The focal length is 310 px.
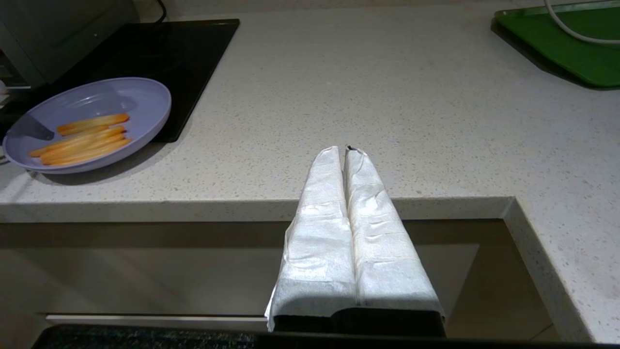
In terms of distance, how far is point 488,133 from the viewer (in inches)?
12.48

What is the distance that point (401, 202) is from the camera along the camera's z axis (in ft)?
0.858

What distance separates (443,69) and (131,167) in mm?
396

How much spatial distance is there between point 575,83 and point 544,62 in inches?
2.41

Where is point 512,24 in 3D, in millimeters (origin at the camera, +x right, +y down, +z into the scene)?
(338, -257, 521)

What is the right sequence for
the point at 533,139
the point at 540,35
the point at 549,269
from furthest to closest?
1. the point at 540,35
2. the point at 533,139
3. the point at 549,269

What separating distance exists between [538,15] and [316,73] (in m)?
0.444

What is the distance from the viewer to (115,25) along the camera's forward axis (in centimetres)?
58.9

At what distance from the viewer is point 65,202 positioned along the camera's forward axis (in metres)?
0.271

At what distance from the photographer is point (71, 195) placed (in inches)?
10.85

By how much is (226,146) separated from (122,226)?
0.404ft

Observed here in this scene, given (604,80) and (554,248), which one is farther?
(604,80)

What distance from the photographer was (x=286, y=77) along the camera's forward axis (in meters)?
0.421

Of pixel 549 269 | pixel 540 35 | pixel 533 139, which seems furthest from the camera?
pixel 540 35

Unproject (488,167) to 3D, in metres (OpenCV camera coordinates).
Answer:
(0.159, -0.008, 0.281)

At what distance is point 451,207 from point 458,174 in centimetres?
3.4

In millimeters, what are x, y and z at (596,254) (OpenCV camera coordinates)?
(200, 55, 217)

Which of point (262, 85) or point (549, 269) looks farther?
point (262, 85)

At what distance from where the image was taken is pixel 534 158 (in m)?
0.286

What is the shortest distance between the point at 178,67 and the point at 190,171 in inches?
9.25

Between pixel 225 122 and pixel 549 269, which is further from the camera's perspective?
pixel 225 122

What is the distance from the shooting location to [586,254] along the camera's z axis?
8.57 inches

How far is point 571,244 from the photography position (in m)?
0.224
